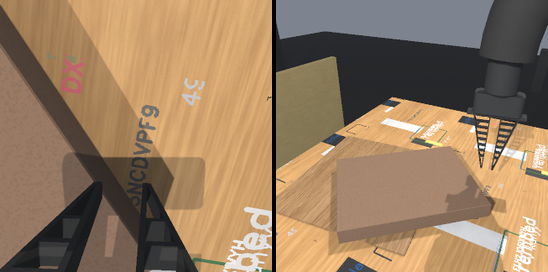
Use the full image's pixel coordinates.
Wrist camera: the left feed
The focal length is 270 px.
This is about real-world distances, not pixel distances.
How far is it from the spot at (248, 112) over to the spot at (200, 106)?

2.7 cm

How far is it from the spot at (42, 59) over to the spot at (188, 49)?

7.7 cm

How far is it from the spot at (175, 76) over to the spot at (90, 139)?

5.9 cm

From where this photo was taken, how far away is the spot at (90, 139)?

15.8 cm or so.

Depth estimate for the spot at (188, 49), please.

Estimated at 14.0 cm.

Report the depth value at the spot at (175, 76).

Estimated at 14.5 cm.

